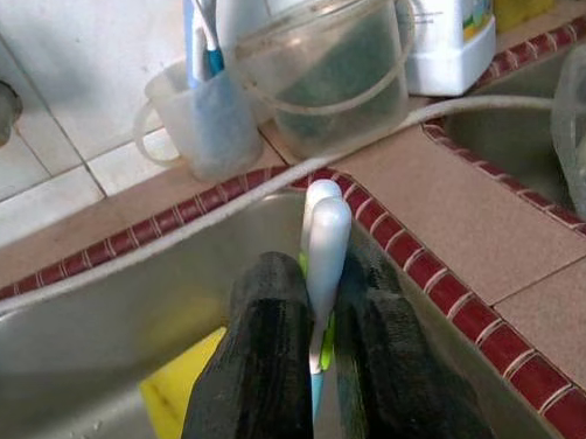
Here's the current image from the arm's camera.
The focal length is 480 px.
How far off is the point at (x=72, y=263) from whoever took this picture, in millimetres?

349

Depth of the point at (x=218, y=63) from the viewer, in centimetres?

32.5

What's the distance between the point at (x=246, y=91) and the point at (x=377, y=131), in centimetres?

10.0

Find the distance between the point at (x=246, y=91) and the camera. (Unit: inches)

13.7

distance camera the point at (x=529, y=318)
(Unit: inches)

8.3

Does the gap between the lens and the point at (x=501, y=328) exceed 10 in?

Nope.

